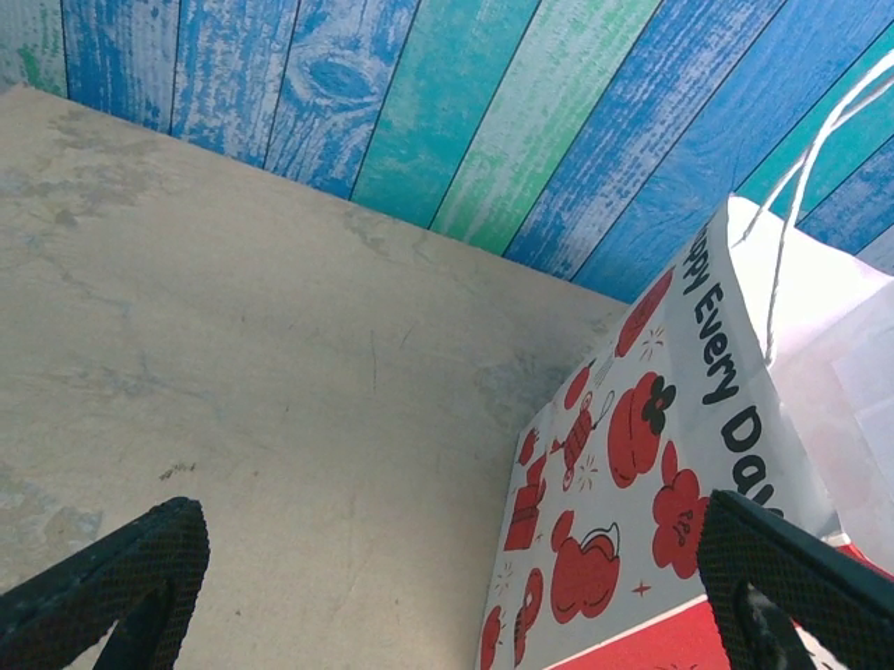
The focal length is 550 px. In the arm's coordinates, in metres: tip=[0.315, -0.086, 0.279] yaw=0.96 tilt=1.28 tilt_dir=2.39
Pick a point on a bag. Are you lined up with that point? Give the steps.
Bag: at (728, 384)
Where the gripper would land, going straight down: below the image
Offset right in the image ≈ 0.127 m
Offset up in the image ≈ 0.090 m
Image right, in the arm's axes = (cos(yaw), sin(yaw)) = (cos(0.96), sin(0.96)) = (0.574, 0.819)
Image up, in the arm's axes = (-sin(yaw), cos(yaw)) = (-0.819, 0.574)
Move = offset right × image right + offset up × image up = 0.127 × (0.574, 0.819) + 0.090 × (-0.819, 0.574) = (-0.001, 0.156) m
New position = tip + move = (0.315, -0.086) + (-0.001, 0.156) = (0.314, 0.070) m
Distance to move = √((-0.001)² + 0.156²) = 0.156 m
Lined up (within 0.02 m)? 0.156 ≥ 0.02, so no
